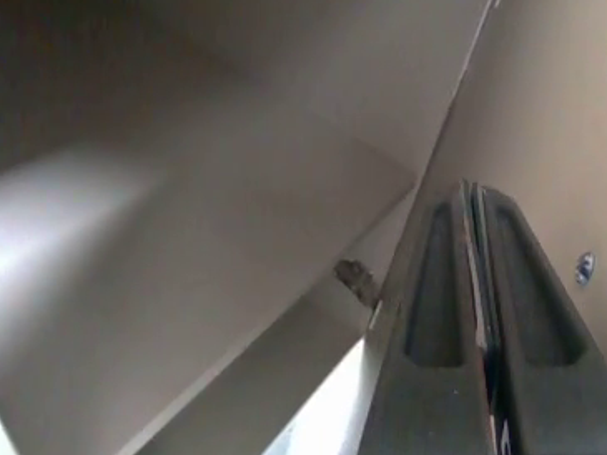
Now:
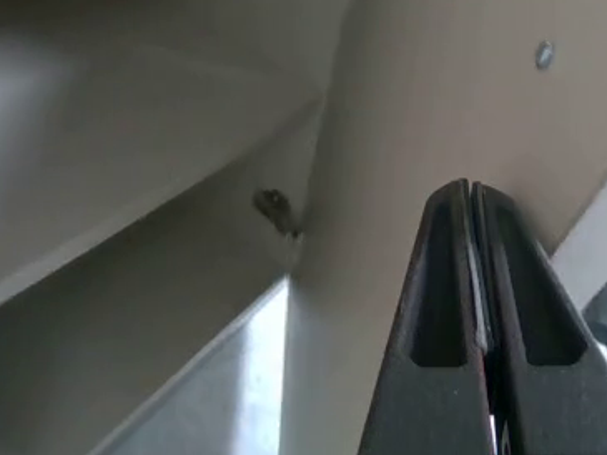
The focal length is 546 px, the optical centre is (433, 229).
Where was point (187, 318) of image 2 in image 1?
[260, 383]
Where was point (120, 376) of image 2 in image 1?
[202, 448]
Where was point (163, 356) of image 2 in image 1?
[242, 425]
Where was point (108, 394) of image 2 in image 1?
out of view
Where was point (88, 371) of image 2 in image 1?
[172, 444]
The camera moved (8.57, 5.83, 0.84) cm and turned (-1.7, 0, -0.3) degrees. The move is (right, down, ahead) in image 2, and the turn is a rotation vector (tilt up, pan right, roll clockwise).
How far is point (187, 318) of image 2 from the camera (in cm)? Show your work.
Same point in image 1: (260, 383)
Lens distortion: small
Corrected for the turn = (260, 383) rotated by (1.7, 0, 0.3) degrees = (261, 365)
Disparity in x = 261 - 187 = 74 px
Pixels from centre = 261 - 433 = -172 px
Depth = (focal length * move right - pixels from centre * move ahead) / disparity = (546 * 8.57 - (-172) * 0.84) / 74 = (4679.22 - (-144.48)) / 74 = 4823.7 / 74 = 65.2 cm
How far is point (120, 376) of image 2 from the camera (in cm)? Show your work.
Same point in image 1: (202, 448)
Lens distortion: small
Corrected for the turn = (202, 448) rotated by (1.7, 0, 0.3) degrees = (204, 428)
Disparity in x = 204 - 120 = 84 px
Pixels from centre = 204 - 433 = -229 px
Depth = (focal length * move right - pixels from centre * move ahead) / disparity = (546 * 8.57 - (-229) * 0.84) / 84 = (4679.22 - (-192.36)) / 84 = 4871.58 / 84 = 58.0 cm
